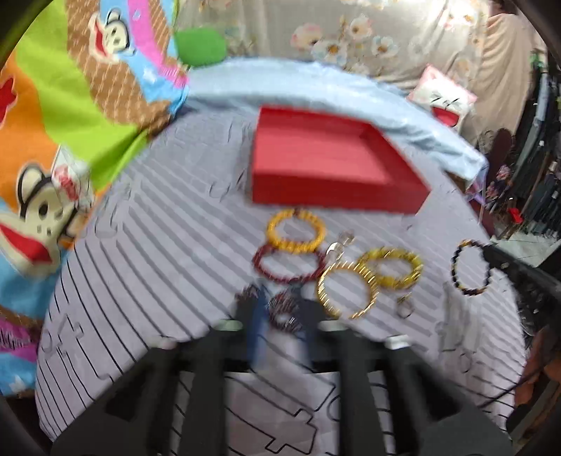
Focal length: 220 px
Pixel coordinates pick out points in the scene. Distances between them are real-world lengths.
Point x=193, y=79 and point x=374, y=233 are 30.7 inches apart.
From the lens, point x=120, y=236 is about 7.8 inches away.
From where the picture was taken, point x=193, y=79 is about 23.6 inches away.
